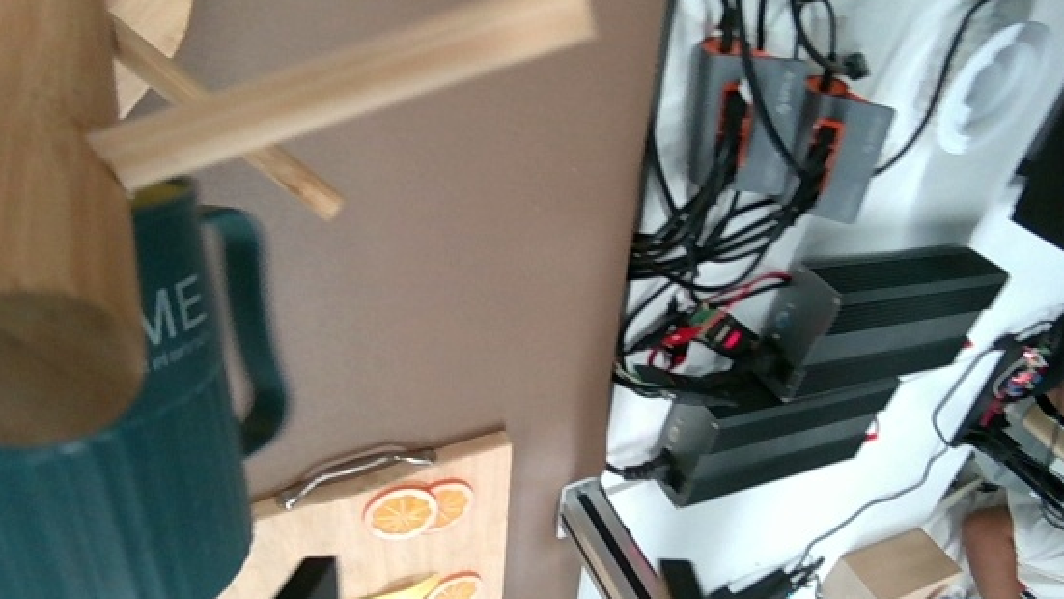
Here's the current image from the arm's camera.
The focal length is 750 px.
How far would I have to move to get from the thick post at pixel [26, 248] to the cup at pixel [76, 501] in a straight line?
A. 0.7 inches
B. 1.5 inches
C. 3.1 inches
C

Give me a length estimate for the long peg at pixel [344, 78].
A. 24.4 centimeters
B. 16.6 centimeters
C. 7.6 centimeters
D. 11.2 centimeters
C

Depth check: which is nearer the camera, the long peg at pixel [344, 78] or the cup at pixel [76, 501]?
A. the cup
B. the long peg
B

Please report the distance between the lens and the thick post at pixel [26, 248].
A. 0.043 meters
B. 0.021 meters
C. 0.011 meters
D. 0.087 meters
D

